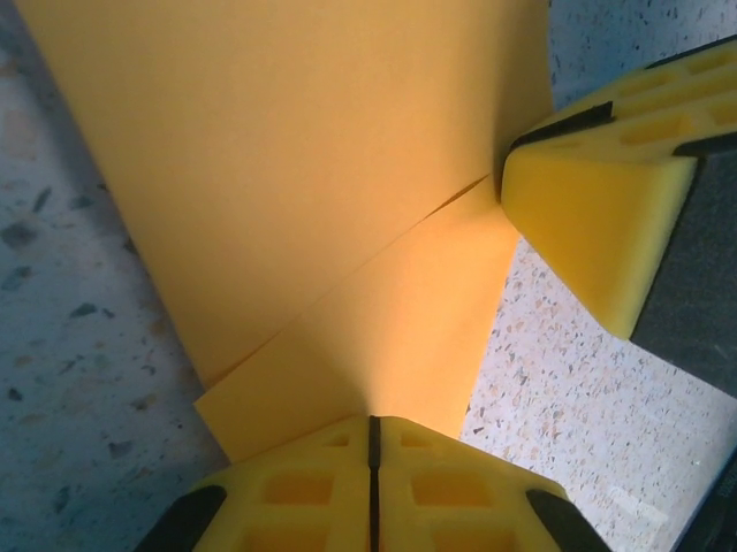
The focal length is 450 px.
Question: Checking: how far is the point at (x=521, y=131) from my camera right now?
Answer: 10.3 cm

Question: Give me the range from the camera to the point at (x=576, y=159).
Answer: 7.8 cm

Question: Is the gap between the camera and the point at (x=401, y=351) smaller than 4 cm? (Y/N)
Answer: N

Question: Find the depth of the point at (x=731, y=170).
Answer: 6.0 cm

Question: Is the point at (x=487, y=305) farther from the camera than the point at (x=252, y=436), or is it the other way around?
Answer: the point at (x=487, y=305)

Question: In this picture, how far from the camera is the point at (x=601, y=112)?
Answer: 9.0 cm

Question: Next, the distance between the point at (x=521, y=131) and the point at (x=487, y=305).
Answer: 4.2 cm

